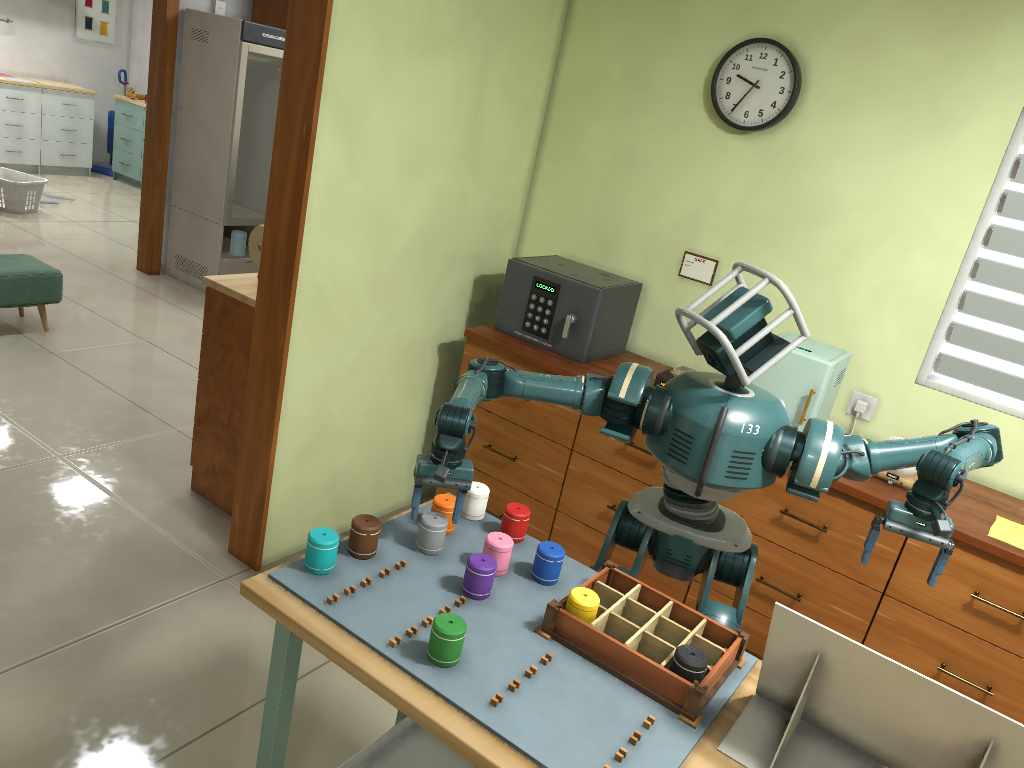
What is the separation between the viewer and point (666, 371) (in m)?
2.854

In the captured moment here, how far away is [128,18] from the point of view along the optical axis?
28.817 feet

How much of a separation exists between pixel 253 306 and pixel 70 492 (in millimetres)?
1016

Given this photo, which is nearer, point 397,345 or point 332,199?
point 332,199

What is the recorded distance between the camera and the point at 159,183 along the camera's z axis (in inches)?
221.36

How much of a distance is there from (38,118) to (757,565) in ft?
26.750

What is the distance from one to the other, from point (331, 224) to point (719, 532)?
148.6 cm

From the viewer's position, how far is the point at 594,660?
4.761ft

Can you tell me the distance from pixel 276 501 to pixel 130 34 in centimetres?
801.1

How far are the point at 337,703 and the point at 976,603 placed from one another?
5.903 ft

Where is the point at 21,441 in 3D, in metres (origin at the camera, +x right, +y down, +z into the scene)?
(-1.977, 0.232, 3.341)

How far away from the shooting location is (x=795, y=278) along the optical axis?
287.4 cm

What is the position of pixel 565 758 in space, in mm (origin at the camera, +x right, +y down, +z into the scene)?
(79, 556, 1231)

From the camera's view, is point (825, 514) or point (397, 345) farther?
point (397, 345)

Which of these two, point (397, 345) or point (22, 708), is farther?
point (397, 345)

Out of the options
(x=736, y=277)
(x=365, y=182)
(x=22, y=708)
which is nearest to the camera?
(x=736, y=277)

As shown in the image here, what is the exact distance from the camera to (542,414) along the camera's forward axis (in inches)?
117.20

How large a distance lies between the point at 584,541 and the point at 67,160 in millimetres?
7663

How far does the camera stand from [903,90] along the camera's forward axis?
8.523ft

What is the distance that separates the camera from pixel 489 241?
3.319 m

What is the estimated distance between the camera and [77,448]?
3.382 metres

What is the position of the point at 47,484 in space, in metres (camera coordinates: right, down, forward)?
(-1.732, 0.375, 3.090)

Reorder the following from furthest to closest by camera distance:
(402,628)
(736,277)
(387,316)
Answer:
(387,316), (736,277), (402,628)
